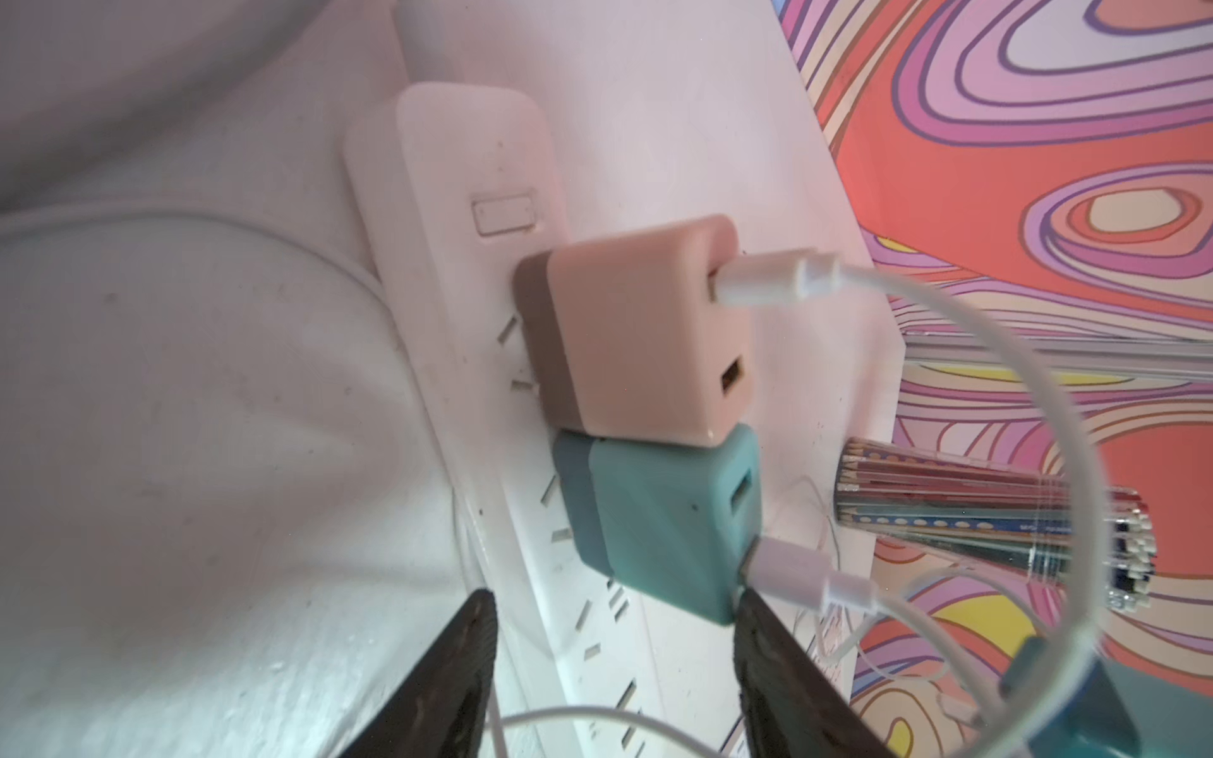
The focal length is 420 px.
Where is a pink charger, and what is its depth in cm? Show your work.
Position in the image: (643, 335)
Endpoints: (619, 235), (660, 442)
Apparent size = sqrt((660 - 619)^2 + (442 - 235)^2) = 211 px
Actual size ≈ 4.0 cm
Distance = focal length * actual size / apparent size = 420 * 4.0 / 211 = 8.0 cm
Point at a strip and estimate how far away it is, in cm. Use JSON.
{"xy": [458, 261], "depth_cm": 9.1}
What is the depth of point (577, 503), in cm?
11.1
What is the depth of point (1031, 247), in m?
0.414
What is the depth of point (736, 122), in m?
0.217
